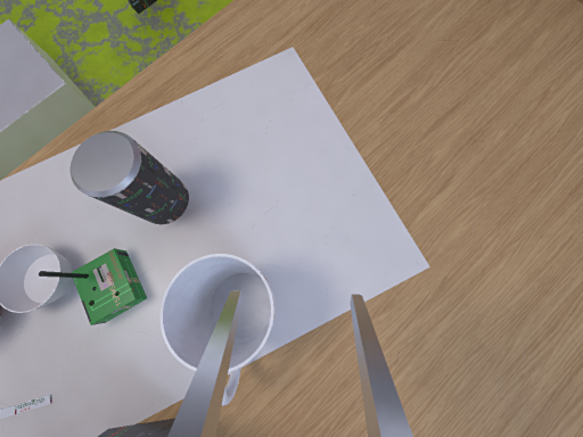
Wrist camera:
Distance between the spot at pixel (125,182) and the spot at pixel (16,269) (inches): 9.1
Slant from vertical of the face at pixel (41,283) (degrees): 90
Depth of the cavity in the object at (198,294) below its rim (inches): 4.0
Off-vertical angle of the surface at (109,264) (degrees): 89
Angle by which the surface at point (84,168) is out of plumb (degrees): 90
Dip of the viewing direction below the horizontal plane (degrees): 76
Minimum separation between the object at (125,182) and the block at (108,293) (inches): 1.8
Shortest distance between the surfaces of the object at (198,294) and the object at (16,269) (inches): 6.5
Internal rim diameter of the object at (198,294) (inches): 3.6
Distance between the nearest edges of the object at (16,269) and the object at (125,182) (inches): 3.9
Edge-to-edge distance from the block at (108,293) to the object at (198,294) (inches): 3.0
